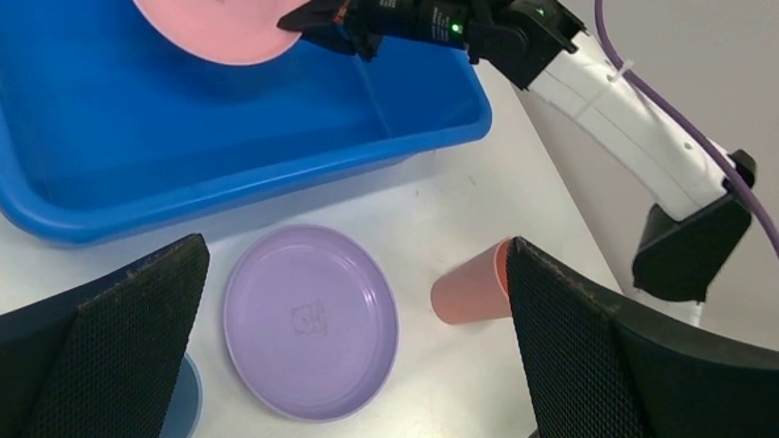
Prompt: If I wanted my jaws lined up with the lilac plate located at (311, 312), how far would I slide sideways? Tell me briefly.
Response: Looks like 6.1 cm to the left.

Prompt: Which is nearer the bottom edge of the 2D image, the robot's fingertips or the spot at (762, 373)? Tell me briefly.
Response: The spot at (762, 373) is closer to the bottom edge than the robot's fingertips.

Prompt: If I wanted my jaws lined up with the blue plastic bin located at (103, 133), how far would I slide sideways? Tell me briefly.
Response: Looks like 26.1 cm to the left.

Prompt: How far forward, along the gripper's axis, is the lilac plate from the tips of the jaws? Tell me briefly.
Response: 16.1 cm more.

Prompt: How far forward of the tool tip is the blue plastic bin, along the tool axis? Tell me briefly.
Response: 27.3 cm in the pointing direction.

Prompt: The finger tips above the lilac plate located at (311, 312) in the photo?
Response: Yes.

